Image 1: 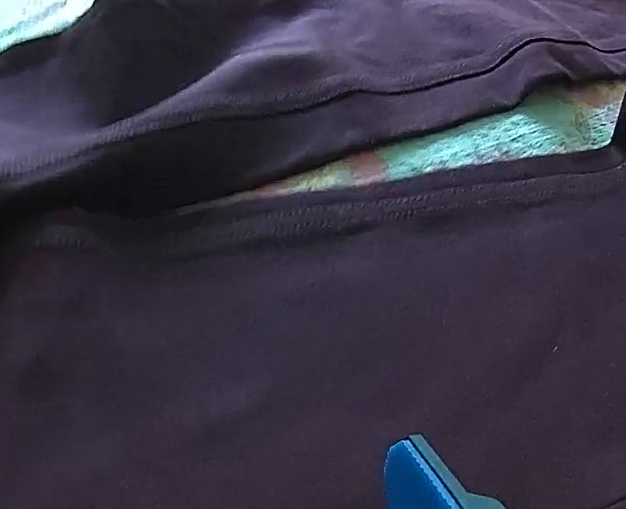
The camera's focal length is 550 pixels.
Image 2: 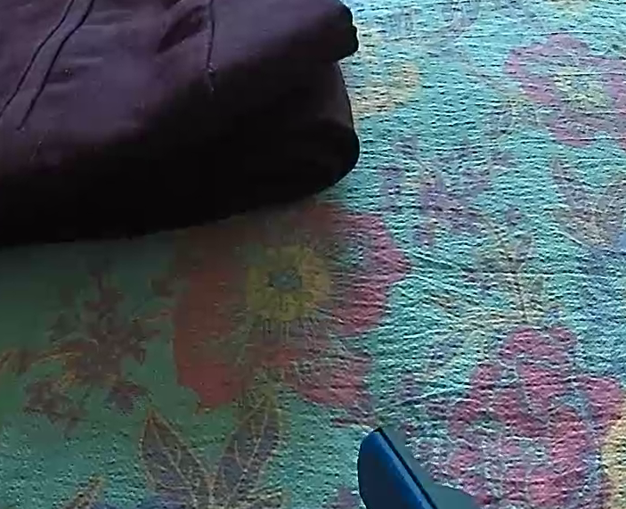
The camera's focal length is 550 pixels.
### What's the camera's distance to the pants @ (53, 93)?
Around 15.2 cm.

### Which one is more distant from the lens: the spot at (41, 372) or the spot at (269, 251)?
The spot at (269, 251).

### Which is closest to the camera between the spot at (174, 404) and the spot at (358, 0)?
The spot at (174, 404).

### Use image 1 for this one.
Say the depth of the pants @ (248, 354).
Around 19.8 cm.

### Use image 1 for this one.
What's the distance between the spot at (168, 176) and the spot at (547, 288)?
Around 17.2 cm.

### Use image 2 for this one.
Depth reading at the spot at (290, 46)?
Around 13.8 cm.

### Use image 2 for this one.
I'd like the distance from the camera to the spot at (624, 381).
Around 13.8 cm.

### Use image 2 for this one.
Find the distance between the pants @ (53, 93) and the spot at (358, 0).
Around 15.7 cm.

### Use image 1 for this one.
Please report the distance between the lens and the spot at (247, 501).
Around 16.6 cm.

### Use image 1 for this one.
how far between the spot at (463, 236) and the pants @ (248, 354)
Around 10.2 cm.

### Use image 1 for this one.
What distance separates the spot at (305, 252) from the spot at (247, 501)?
Around 10.1 cm.

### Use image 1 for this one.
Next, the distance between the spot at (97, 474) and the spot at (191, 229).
Around 10.9 cm.

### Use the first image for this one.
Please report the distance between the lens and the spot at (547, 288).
Around 21.0 cm.

